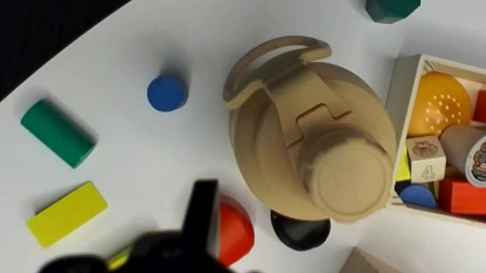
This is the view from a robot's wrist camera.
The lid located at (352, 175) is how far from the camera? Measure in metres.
Maybe 0.230 metres.
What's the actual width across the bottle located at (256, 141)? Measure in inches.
That'd be about 3.3 inches.
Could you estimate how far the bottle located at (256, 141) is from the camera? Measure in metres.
The camera is 0.266 metres from the bottle located at (256, 141).
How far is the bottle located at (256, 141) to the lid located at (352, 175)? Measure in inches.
2.3 inches or so.
